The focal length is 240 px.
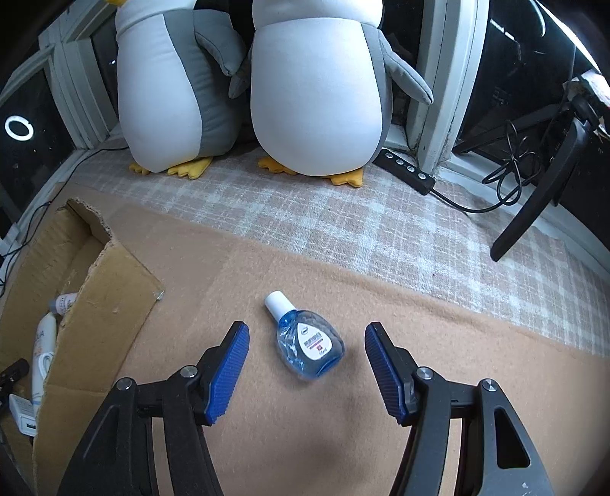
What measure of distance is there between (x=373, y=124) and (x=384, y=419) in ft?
0.669

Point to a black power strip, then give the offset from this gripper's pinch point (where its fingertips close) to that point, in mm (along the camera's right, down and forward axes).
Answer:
(405, 165), offset (100, -138, 82)

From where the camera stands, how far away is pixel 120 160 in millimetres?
285

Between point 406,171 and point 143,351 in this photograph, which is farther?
point 406,171

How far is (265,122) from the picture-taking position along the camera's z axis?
0.167 metres

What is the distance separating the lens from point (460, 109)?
0.154 meters

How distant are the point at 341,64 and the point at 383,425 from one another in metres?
0.229

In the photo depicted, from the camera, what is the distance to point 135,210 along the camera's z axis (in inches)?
8.16

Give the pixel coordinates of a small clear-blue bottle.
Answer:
[308, 344]

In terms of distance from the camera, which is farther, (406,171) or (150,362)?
(406,171)

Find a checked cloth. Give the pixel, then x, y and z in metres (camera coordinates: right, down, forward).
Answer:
[342,225], at (0.029, -0.031, 0.184)

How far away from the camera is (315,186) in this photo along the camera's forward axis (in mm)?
209

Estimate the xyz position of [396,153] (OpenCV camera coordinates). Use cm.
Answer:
(10.2, -12.6, 23.3)

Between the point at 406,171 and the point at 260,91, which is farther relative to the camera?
the point at 406,171

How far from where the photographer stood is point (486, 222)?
0.185 metres

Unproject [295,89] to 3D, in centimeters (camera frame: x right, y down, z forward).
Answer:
(-0.8, -12.4, 13.4)

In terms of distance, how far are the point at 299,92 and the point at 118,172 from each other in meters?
0.321

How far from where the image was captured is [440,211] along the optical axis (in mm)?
191

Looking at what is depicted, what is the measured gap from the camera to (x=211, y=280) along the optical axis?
15.9 cm

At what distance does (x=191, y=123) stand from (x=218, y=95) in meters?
0.039
